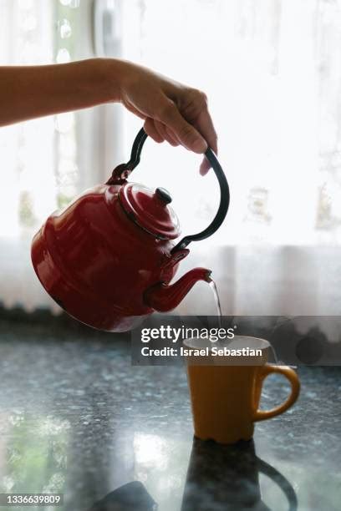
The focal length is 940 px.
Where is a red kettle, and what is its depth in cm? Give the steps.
Pixel: (119, 250)
Opposite edges: (53, 297), (223, 174)
Apparent size = √((223 − 53)² + (297 − 174)²) = 210 px
Actual size ≈ 22.2 cm
Depth = focal length × actual size / apparent size = 940 × 22.2 / 210 = 99.4 cm
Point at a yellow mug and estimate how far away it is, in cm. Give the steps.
Pixel: (231, 387)
Opposite edges: (217, 441), (245, 336)
Apparent size = √((245 − 217)² + (441 − 336)²) = 109 px
Actual size ≈ 12.0 cm
Depth = focal length × actual size / apparent size = 940 × 12.0 / 109 = 103.5 cm
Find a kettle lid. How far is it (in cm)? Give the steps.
Pixel: (150, 209)
Opposite edges: (123, 185), (179, 235)
Apparent size = √((179 − 123)² + (235 − 185)²) = 75 px
Actual size ≈ 8.0 cm
Depth = focal length × actual size / apparent size = 940 × 8.0 / 75 = 100.3 cm
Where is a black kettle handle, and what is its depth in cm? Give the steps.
Pixel: (216, 169)
Opposite edges: (131, 154), (225, 216)
Apparent size = √((225 − 131)² + (216 − 154)²) = 113 px
Actual size ≈ 11.9 cm
Depth = focal length × actual size / apparent size = 940 × 11.9 / 113 = 99.0 cm
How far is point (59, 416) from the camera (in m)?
1.14
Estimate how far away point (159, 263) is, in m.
1.00
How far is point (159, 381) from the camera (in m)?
1.31
